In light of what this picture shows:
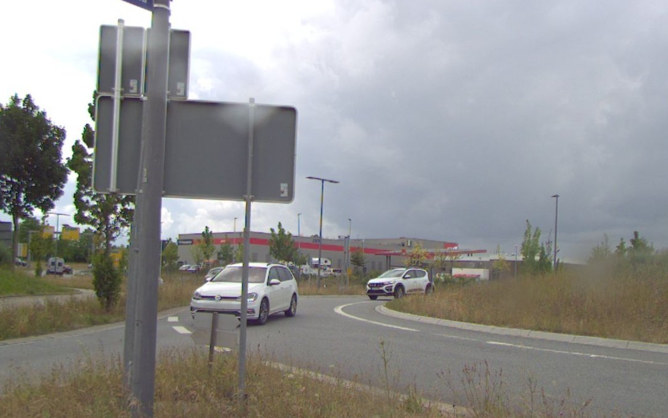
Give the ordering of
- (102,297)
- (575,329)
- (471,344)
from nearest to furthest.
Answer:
(471,344)
(575,329)
(102,297)

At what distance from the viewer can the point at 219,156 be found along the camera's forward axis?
574cm

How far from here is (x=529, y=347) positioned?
32.8 ft

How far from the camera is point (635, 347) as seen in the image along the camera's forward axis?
10.1 m

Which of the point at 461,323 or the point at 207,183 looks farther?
the point at 461,323

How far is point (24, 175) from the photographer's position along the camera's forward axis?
25.9 m

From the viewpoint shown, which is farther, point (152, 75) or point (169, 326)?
point (169, 326)

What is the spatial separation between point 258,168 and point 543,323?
904 cm

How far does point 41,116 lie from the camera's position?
27.1 meters

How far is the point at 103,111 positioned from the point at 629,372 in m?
7.09

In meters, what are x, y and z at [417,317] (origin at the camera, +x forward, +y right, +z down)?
(14.92, 2.06, 2.59)

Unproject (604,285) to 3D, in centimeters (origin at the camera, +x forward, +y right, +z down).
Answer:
(1627, 718, 197)

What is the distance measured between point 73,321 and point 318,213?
25.3 meters

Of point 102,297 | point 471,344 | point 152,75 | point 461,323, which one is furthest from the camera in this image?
point 102,297

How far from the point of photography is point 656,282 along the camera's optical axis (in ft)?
51.0

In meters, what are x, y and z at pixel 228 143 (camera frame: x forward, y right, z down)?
(5.77, -1.02, -0.60)

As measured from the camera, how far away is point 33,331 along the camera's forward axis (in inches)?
437

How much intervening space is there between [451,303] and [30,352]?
1135cm

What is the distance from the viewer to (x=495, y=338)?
36.2 ft

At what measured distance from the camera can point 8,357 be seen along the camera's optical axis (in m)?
8.11

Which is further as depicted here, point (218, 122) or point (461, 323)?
point (461, 323)

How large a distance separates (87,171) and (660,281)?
14656 millimetres

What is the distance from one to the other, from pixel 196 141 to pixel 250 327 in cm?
719
